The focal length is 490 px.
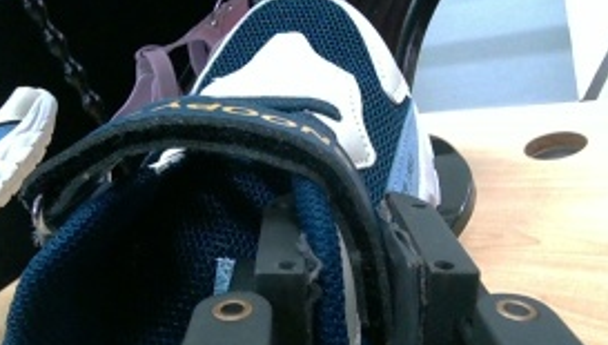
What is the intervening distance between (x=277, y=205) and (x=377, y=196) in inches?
1.50

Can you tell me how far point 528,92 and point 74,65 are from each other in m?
1.640

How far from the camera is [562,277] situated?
0.940ft

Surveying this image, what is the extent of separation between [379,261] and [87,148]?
5.8 centimetres

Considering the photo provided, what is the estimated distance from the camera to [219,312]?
6.9 cm

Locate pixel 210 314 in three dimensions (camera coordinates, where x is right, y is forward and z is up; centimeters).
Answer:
(-1.3, 6.7, -2.0)

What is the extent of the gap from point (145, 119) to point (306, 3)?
3.77 inches

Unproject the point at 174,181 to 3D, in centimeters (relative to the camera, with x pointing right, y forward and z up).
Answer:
(-3.0, 11.4, -0.2)

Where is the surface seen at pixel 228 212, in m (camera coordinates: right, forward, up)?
(-0.018, 0.115, -0.010)

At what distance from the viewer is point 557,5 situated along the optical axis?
5.022 ft

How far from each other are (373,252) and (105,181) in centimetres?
5.5

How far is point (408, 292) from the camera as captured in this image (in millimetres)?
80

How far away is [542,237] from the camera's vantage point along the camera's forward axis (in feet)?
1.065

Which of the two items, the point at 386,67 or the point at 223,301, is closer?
the point at 223,301

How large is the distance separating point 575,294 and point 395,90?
19.9 centimetres

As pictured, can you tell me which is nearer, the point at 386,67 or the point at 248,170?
the point at 248,170

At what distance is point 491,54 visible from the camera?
5.651ft

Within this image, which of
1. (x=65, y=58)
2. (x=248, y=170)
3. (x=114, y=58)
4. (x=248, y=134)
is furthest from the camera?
(x=114, y=58)

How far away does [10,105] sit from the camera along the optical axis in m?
0.404

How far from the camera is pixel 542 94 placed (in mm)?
1696

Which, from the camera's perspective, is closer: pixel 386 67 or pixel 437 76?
pixel 386 67

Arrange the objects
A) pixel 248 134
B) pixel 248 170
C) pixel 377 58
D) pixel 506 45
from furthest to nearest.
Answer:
pixel 506 45, pixel 377 58, pixel 248 170, pixel 248 134

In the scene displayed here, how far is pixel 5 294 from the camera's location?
593 millimetres
